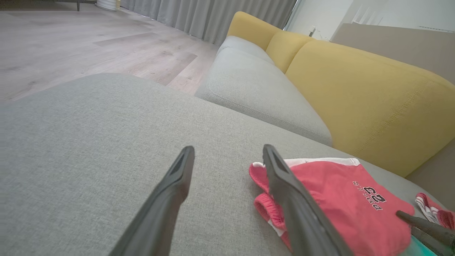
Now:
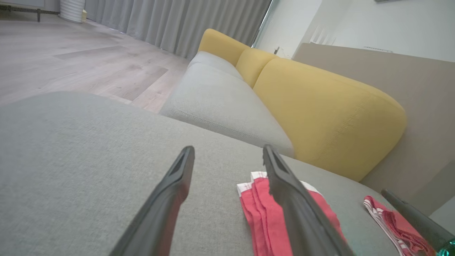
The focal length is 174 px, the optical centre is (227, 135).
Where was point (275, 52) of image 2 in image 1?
[310, 34]
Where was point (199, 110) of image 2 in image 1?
[235, 94]
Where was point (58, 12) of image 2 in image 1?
[95, 1]
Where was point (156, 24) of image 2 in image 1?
[185, 9]
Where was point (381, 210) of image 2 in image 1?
[436, 209]
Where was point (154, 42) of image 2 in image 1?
[184, 28]
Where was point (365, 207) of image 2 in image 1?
[417, 205]
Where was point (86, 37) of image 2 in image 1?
[121, 25]
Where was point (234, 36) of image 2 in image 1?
[264, 19]
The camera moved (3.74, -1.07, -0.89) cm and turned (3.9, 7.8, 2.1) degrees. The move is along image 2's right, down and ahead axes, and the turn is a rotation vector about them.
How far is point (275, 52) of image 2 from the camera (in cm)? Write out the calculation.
Match in image 1: (310, 34)
Lens distortion: small
Without the rotation = (310, 34) rotated by (-3.9, -7.8, -2.1) degrees = (277, 52)
Disparity in x = 277 - 275 = 2 px, too small to triangulate
Depth: about 227.1 cm
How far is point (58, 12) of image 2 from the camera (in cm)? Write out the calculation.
Match in image 1: (95, 1)
Lens distortion: too large to triangulate
Depth: about 234.1 cm
